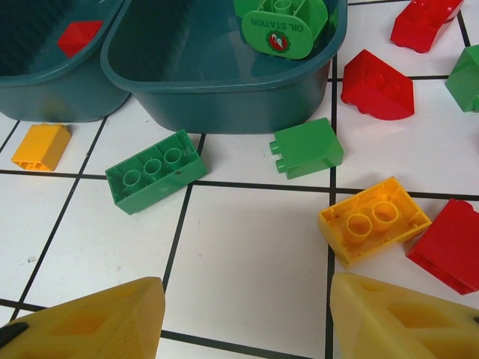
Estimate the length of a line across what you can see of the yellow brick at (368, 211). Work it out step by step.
Real size ≈ 3.1 cm
Opposite edges: (360, 193), (385, 245)
Size in the image = √((385 - 360)² + (245 - 193)²) = 58 px
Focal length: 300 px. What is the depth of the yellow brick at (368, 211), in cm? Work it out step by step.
Depth = focal length × real size / size in the image = 300 × 3.1 / 58 = 16.0 cm
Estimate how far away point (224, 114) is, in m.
0.197
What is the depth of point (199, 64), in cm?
27.3
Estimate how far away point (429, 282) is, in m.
0.157
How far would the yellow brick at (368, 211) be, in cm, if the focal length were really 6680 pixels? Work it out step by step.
Depth = focal length × real size / size in the image = 6680 × 3.1 / 58 = 357.0 cm
